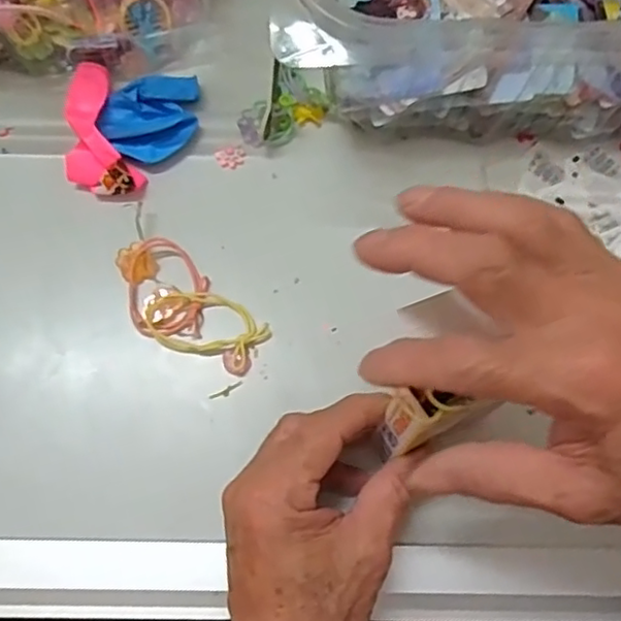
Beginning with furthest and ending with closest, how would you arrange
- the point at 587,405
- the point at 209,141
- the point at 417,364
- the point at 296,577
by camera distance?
1. the point at 209,141
2. the point at 296,577
3. the point at 417,364
4. the point at 587,405

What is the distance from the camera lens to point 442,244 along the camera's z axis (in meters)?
0.23

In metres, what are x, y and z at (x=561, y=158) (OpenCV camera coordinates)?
(0.165, -0.100, 0.429)

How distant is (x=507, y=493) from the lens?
0.24 meters

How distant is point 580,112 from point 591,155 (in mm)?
39

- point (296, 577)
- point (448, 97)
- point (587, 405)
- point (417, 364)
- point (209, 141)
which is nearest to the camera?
point (587, 405)

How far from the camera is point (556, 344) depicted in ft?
0.69

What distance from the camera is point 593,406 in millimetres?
208

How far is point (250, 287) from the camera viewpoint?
15.43 inches

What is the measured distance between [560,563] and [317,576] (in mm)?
167

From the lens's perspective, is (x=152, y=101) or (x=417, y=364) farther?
(x=152, y=101)

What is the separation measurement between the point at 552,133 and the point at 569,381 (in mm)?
262

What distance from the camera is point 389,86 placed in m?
0.39

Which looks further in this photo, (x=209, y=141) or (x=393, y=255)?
(x=209, y=141)

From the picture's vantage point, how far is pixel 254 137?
42.0cm

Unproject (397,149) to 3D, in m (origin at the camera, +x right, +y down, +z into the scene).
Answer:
(0.057, -0.105, 0.426)

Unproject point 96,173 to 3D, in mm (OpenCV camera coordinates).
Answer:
(-132, -85, 403)

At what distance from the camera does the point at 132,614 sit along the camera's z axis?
388 millimetres

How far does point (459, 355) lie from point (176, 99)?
0.28 m

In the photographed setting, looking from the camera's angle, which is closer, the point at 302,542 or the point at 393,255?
the point at 393,255

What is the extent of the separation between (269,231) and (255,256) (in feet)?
0.06

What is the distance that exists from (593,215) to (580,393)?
0.24 m

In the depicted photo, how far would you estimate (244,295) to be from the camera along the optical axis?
1.279 feet
